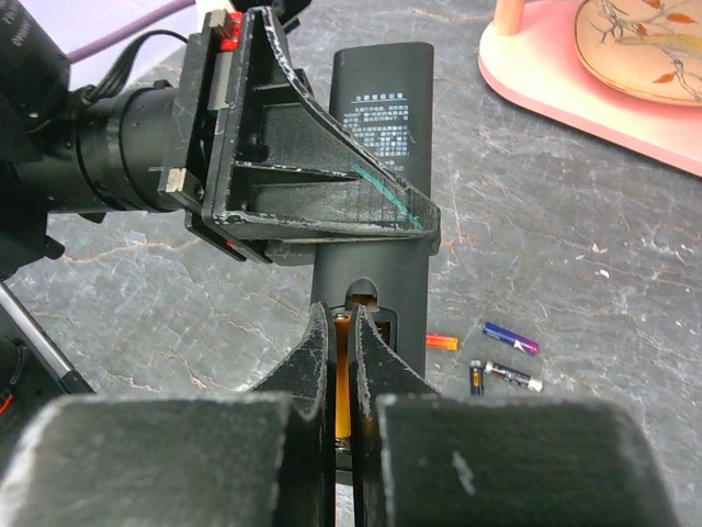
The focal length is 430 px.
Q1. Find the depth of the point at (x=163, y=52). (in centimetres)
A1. 59.7 centimetres

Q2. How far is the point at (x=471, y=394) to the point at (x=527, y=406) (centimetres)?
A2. 31.2 centimetres

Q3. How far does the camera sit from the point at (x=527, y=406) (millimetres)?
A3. 34 millimetres

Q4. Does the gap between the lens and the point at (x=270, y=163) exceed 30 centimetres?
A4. No

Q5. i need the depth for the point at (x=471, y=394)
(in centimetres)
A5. 32.3 centimetres

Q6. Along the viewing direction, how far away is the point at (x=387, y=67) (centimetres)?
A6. 18.8 centimetres

